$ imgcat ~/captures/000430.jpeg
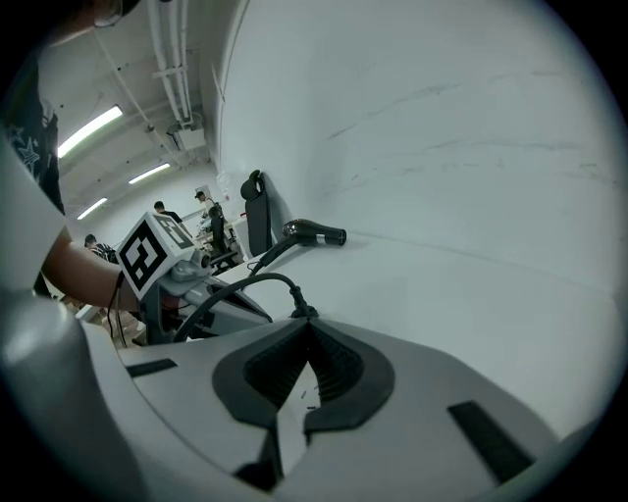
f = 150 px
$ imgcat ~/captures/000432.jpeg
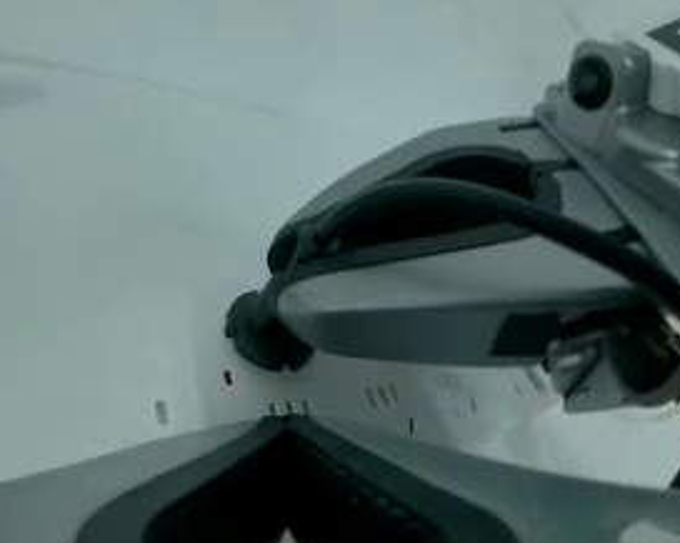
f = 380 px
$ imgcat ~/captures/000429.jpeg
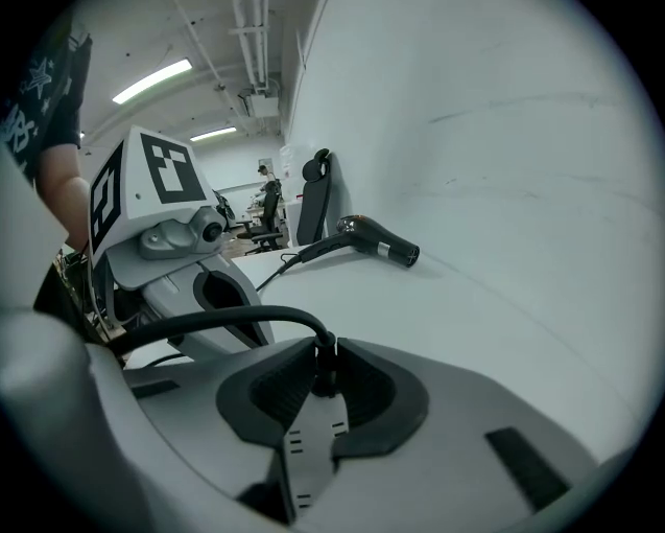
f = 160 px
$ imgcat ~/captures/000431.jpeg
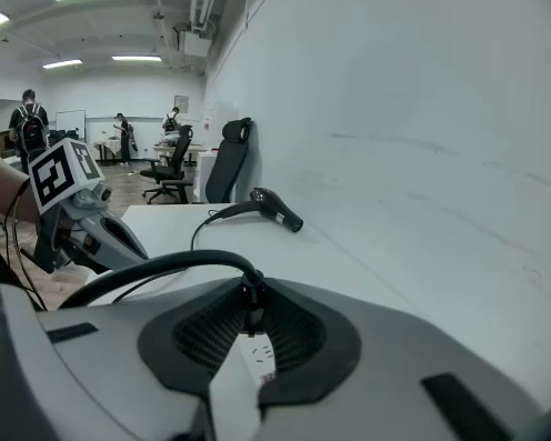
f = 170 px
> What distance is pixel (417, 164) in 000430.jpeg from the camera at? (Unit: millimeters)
It's about 236 mm away.
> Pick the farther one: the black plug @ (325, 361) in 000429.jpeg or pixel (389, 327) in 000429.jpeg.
Looks like pixel (389, 327) in 000429.jpeg.
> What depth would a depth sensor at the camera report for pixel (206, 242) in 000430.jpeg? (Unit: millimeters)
The camera is 2313 mm from pixel (206, 242) in 000430.jpeg.
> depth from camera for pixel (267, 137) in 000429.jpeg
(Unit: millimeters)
It's 3772 mm away.
